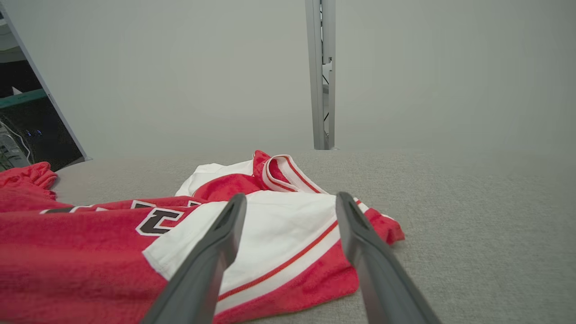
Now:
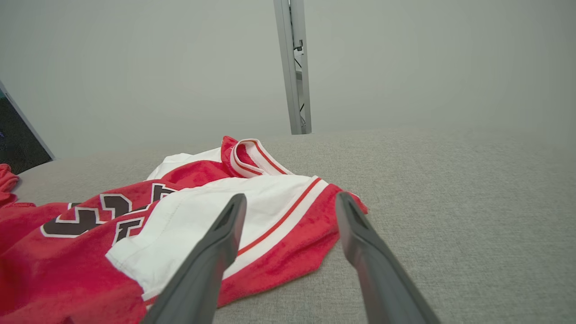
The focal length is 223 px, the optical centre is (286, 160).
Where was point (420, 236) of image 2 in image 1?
[457, 267]
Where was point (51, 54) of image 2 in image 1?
[92, 60]
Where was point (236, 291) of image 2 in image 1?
[275, 307]
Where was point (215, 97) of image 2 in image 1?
[242, 107]
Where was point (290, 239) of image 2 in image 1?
[327, 258]
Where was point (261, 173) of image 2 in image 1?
[294, 189]
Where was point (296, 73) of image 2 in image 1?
[323, 86]
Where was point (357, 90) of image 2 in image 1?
[384, 107]
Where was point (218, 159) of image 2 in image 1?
[250, 173]
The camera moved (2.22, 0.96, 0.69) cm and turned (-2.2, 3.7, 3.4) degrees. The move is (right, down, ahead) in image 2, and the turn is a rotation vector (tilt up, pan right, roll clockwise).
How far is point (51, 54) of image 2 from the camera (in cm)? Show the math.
In image 1: (92, 60)
Lens distortion: too large to triangulate
Estimated depth ≈ 62.1 cm
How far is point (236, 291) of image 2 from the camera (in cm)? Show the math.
In image 1: (275, 307)
Lens distortion: small
With the camera's turn undone = (275, 307) rotated by (2.2, -3.7, -3.4) degrees = (269, 296)
Disparity in x = 269 - 236 = 33 px
Pixels from centre = 269 - 286 = -17 px
Depth = (focal length * move right - pixels from centre * move ahead) / disparity = (223 * 2.22 - (-17) * 0.69) / 33 = (495.06 - (-11.73)) / 33 = 506.79 / 33 = 15.4 cm
